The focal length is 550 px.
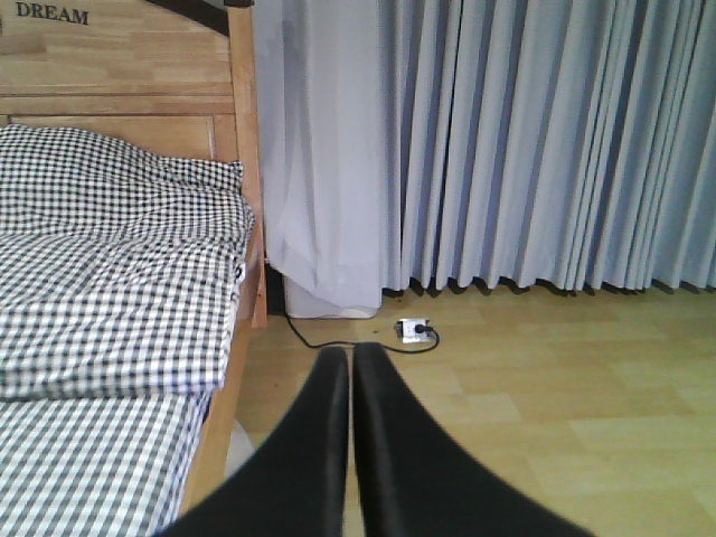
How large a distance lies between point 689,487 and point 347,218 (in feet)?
3.847

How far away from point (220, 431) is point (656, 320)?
167.7 cm

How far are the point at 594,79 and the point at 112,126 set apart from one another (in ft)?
5.108

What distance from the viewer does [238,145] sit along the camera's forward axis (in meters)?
1.671

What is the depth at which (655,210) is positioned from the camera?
206.6 cm

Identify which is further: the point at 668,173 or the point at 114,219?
the point at 668,173

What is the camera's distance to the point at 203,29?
155.7 centimetres

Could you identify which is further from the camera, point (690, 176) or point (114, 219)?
point (690, 176)

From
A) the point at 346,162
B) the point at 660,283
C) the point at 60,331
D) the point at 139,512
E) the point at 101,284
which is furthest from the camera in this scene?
the point at 660,283

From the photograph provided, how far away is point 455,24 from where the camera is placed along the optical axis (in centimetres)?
177.6

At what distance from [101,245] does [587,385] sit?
139.7 cm

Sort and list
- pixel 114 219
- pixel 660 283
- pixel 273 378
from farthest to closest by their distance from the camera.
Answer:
1. pixel 660 283
2. pixel 273 378
3. pixel 114 219

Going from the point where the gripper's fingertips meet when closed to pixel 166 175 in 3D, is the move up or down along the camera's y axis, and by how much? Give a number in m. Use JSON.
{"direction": "up", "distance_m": 0.229}

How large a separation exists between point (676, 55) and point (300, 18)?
49.87 inches

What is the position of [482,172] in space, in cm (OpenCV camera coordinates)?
(48.9, -25.5, 198.2)

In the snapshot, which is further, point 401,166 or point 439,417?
point 401,166

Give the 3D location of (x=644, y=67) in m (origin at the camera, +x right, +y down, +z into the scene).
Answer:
(1.014, -0.599, 1.895)

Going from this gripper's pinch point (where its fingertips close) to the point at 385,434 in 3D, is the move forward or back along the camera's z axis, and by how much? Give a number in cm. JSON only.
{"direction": "back", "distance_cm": 3.9}

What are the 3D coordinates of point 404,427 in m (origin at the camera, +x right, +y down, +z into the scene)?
(0.009, 0.028, 0.083)

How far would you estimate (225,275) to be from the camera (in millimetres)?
1072

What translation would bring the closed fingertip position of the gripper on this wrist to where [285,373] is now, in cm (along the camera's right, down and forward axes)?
(-18.2, 36.2, 156.7)

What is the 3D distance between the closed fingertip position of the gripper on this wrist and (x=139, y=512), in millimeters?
652

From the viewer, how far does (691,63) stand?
6.222ft

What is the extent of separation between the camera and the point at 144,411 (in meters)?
0.809

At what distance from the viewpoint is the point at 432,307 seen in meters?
2.081

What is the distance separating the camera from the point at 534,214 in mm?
2054

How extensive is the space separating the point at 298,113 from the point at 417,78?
41.5cm
